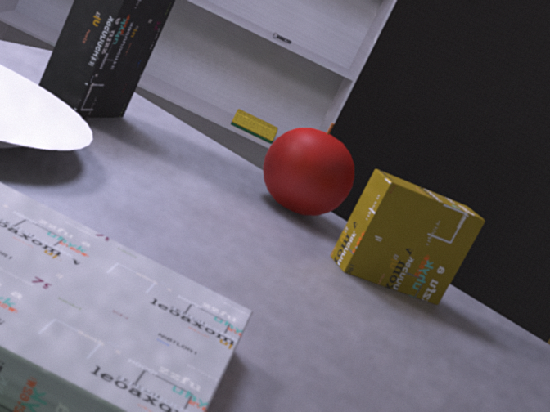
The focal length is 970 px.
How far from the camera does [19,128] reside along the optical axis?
0.65m

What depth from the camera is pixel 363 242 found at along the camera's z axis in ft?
2.30

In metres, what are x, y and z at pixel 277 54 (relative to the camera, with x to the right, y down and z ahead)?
(0.004, -0.327, 2.079)

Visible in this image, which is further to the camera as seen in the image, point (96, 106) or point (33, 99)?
point (96, 106)

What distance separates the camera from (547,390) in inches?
26.27

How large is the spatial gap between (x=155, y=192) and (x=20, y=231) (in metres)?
0.25

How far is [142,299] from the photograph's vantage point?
42.0cm

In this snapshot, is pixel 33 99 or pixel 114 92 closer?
pixel 33 99

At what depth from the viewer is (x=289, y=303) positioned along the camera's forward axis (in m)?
0.58

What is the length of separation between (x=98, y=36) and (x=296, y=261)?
237 millimetres

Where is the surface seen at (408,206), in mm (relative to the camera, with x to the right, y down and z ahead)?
(97, 0, 700)

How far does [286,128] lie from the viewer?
2.12 m

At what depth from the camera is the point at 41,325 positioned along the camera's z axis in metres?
0.35

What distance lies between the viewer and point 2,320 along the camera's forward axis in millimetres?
342

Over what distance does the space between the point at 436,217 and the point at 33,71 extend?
14.97 inches

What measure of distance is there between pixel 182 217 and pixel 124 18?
0.19 metres

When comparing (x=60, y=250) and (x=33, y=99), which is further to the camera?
(x=33, y=99)

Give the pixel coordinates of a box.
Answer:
(406, 238)
